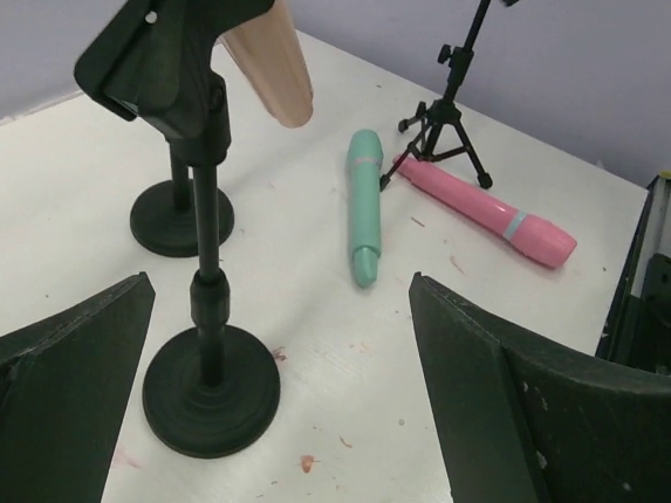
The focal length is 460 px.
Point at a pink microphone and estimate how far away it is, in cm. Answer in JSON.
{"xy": [536, 236], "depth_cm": 50.3}
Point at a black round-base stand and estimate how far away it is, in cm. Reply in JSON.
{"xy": [162, 215], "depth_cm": 48.1}
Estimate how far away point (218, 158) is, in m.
0.201
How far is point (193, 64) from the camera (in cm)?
14.7
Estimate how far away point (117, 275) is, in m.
0.441
